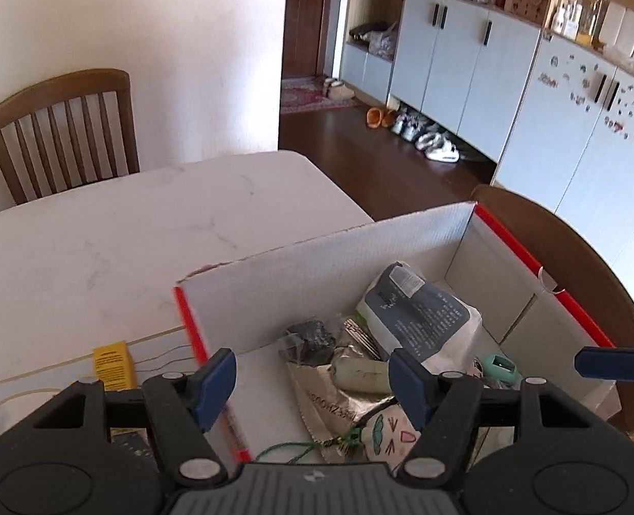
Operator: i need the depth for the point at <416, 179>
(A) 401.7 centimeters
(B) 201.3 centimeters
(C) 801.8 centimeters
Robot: (B) 201.3 centimeters
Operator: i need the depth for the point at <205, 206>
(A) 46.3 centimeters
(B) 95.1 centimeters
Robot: (A) 46.3 centimeters
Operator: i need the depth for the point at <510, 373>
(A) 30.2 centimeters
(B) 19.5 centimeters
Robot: (A) 30.2 centimeters
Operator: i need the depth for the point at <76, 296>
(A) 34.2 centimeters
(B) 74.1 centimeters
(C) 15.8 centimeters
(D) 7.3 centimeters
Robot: (A) 34.2 centimeters
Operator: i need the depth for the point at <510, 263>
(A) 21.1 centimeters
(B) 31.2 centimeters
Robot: (B) 31.2 centimeters
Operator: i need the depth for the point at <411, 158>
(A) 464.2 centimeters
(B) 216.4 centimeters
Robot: (B) 216.4 centimeters
